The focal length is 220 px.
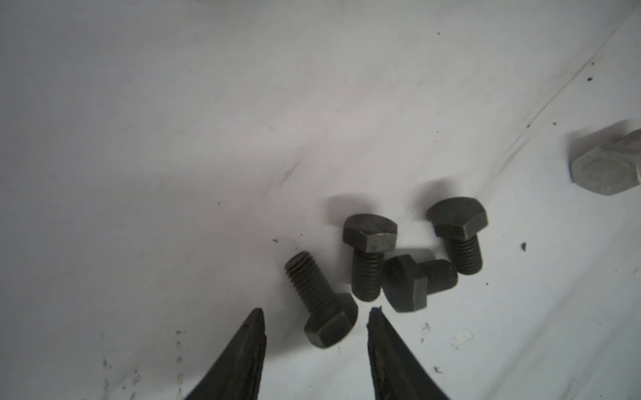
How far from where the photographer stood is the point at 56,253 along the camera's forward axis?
8.6cm

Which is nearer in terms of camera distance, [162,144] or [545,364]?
[162,144]

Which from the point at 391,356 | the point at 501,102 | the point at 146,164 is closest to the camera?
the point at 391,356

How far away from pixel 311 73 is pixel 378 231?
7.0cm

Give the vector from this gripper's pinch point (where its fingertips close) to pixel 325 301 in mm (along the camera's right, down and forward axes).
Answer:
(4, -10, -4)

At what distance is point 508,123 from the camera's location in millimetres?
121

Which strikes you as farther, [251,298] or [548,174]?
[548,174]

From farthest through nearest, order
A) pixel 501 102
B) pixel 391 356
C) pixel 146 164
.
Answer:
pixel 501 102, pixel 146 164, pixel 391 356

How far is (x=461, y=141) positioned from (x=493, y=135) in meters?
0.021

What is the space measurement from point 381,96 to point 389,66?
1.3 cm

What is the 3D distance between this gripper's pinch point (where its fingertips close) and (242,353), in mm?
33

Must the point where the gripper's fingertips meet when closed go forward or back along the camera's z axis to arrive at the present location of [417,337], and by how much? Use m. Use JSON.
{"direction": "forward", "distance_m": 0.026}

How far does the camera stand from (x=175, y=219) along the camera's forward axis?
0.094 metres

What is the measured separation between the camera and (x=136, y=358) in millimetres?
95

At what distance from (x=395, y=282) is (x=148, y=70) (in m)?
0.131

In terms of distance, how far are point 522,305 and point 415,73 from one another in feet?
0.456

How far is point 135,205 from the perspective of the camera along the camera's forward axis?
90 mm

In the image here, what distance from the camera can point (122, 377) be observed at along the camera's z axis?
0.309 feet

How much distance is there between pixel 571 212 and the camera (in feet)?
0.440

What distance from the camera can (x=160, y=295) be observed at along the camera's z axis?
95mm

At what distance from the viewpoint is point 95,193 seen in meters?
0.088

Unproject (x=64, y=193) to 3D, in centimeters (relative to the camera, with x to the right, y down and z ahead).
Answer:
(-9.7, 0.0, 8.6)

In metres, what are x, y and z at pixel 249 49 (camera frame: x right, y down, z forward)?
(-0.028, -0.057, 0.094)

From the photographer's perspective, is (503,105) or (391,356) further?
(503,105)

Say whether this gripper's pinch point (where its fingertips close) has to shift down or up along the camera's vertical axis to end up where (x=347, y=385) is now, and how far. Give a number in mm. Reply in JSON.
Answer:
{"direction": "down", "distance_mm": 41}

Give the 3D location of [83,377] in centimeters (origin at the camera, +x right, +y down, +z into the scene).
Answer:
(-9.5, 7.0, 9.1)

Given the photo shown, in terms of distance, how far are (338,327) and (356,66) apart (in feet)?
0.343
